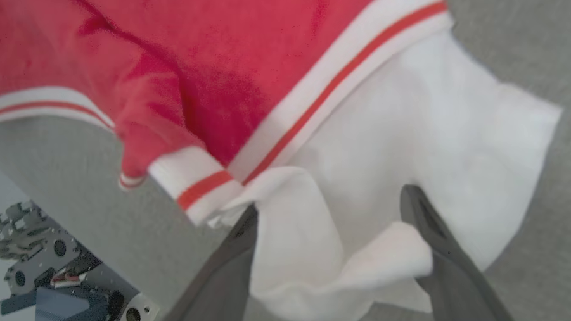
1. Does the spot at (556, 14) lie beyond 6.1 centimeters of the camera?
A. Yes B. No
A.
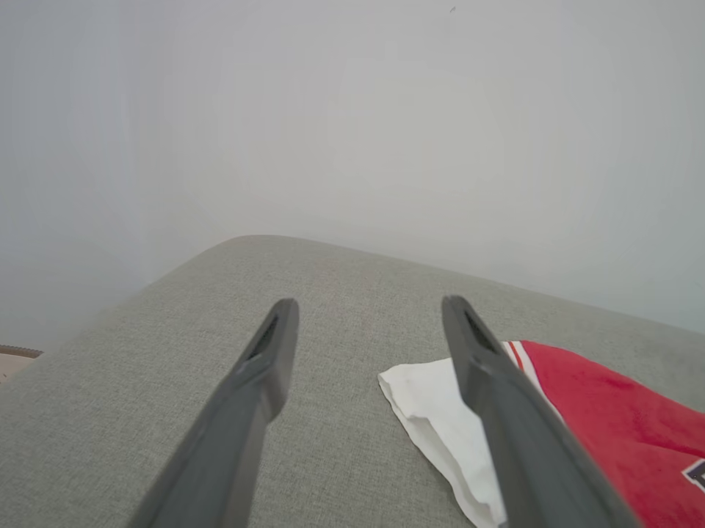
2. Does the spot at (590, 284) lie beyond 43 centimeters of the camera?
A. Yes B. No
A.
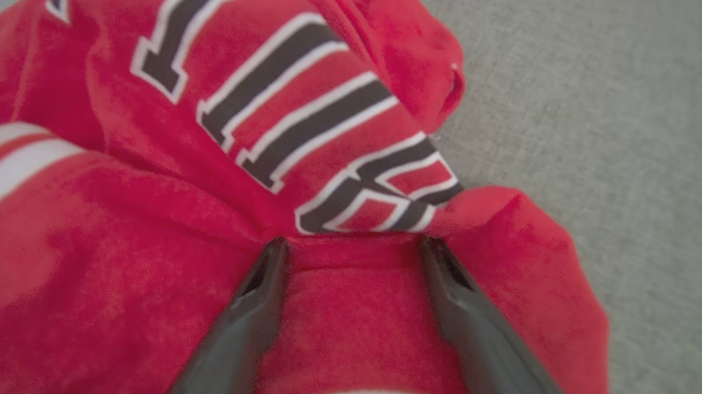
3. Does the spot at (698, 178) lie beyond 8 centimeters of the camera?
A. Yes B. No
A.
